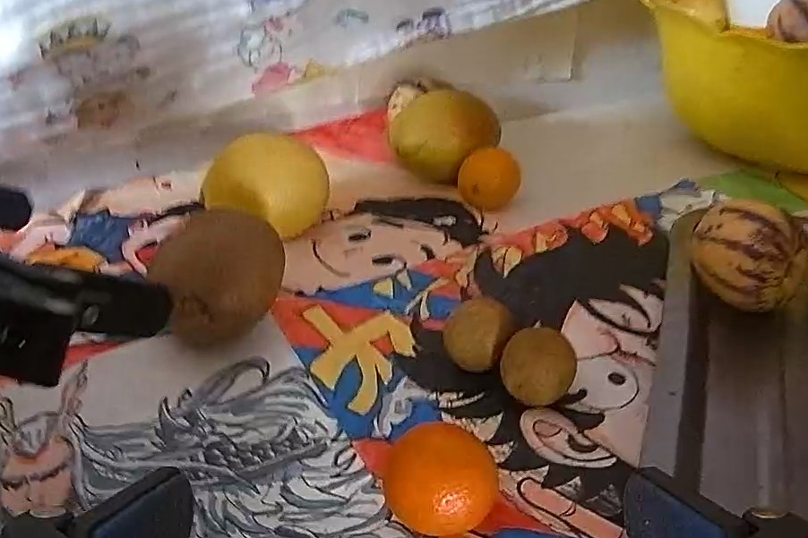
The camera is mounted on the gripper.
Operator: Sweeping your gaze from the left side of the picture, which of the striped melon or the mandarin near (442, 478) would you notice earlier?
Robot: The mandarin.
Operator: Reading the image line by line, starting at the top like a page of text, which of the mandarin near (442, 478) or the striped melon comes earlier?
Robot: The striped melon.
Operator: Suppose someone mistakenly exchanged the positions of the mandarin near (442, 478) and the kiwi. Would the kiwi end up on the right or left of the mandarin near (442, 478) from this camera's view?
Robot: Right.
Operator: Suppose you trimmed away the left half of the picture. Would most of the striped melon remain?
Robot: Yes.
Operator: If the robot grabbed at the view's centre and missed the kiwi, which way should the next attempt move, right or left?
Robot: Left.
